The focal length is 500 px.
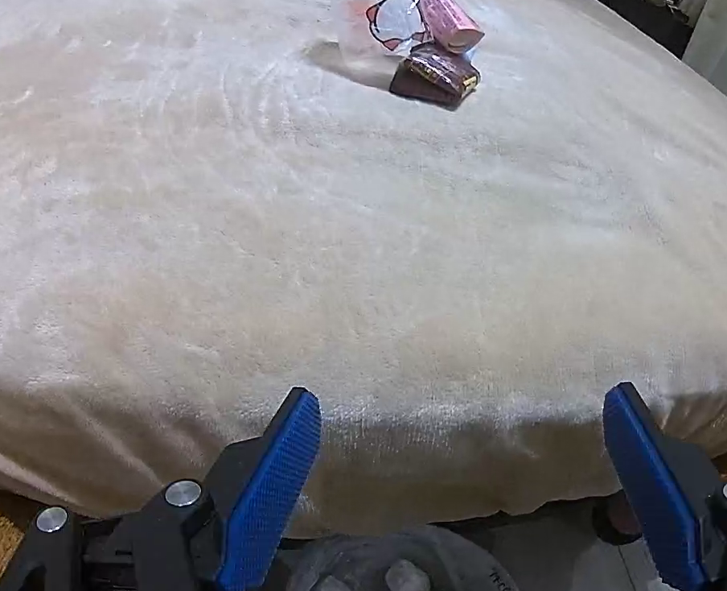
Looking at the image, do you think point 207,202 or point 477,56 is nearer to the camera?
point 207,202

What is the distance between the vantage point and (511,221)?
0.284m

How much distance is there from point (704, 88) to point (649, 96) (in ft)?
1.493

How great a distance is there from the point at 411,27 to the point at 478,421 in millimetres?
271

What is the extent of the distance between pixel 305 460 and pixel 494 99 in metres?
0.324

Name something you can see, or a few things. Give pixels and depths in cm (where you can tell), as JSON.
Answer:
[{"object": "clear plastic cup", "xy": [375, 11]}, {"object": "brown wrapper", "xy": [435, 80], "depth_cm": 32.6}, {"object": "pink carton", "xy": [449, 17], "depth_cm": 33.2}, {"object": "cream bed", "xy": [141, 233], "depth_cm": 21.2}]

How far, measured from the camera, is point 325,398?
0.200 meters

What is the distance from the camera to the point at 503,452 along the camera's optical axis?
0.775 ft

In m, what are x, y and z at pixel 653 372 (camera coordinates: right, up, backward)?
(0.161, -0.046, -0.244)

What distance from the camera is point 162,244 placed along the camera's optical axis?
21.2cm

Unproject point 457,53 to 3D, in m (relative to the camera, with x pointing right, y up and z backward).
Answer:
(0.069, 0.191, -0.355)

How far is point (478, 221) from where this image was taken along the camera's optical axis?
0.276 m

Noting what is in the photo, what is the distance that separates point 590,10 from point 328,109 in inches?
45.37

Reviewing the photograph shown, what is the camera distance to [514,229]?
280mm

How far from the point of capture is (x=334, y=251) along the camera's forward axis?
23.6 centimetres

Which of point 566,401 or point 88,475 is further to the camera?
point 566,401

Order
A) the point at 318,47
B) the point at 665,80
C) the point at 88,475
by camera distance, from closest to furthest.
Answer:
the point at 88,475
the point at 318,47
the point at 665,80

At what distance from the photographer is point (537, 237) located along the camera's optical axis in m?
0.279
